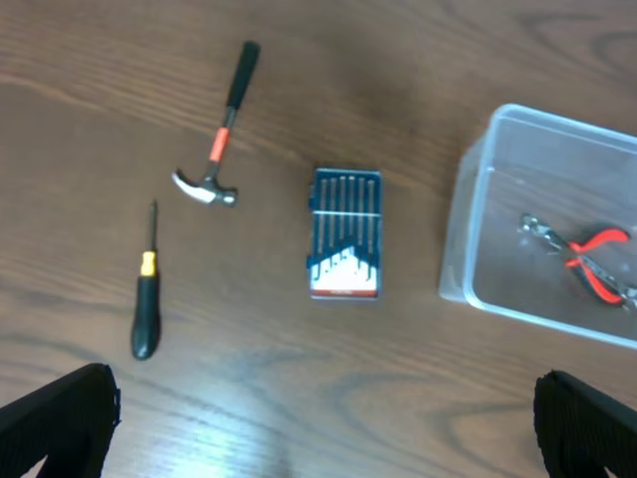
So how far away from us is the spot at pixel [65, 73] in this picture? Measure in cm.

The depth is 44.7 centimetres.

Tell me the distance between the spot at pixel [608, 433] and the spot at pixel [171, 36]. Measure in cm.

51.0 centimetres

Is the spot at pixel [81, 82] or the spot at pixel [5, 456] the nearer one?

It looks like the spot at pixel [5, 456] is nearer.

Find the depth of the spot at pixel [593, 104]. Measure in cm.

It's roughly 49.6 centimetres from the lens.

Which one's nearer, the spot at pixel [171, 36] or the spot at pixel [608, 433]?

The spot at pixel [608, 433] sits closer.

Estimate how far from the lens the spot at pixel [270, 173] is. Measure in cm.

Roughly 44.7 centimetres.

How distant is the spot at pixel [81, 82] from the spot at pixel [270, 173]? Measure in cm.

Approximately 21.6 centimetres.

